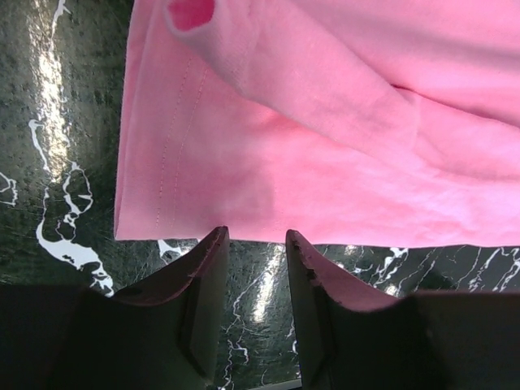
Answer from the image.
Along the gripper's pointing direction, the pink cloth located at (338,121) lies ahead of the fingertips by 0.039 m.
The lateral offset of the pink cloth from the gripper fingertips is 0.037 m to the right.
